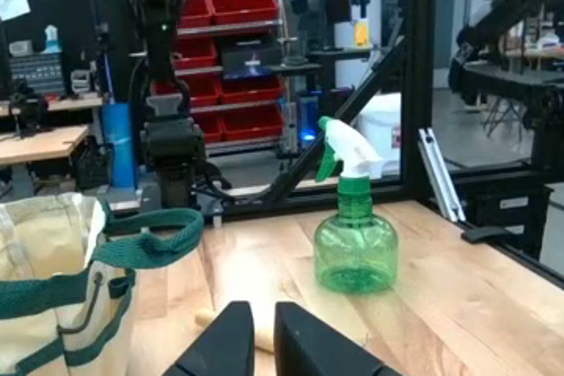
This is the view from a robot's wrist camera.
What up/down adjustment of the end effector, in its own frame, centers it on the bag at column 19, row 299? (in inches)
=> Go 2.4 in down.
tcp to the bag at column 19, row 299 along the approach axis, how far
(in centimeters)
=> Close to 13.4 cm.
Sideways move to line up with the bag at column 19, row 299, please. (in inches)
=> Estimate: 4.4 in to the left.
